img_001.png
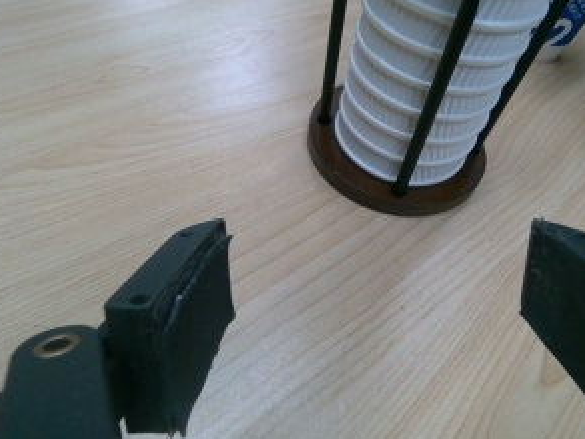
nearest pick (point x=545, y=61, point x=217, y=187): point x=217, y=187
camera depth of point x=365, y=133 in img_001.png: 22.0 cm
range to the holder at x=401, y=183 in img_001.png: 21.8 cm
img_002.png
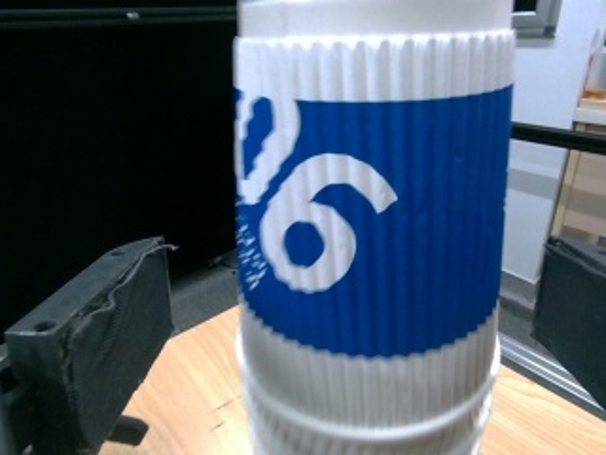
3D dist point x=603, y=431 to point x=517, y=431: 8.6 cm
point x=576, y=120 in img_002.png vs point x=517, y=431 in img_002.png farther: point x=576, y=120 in img_002.png
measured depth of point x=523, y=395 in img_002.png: 45.4 cm
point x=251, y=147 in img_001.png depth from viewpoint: 25.3 cm
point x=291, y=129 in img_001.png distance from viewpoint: 26.6 cm
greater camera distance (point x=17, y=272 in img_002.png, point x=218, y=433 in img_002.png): point x=17, y=272 in img_002.png
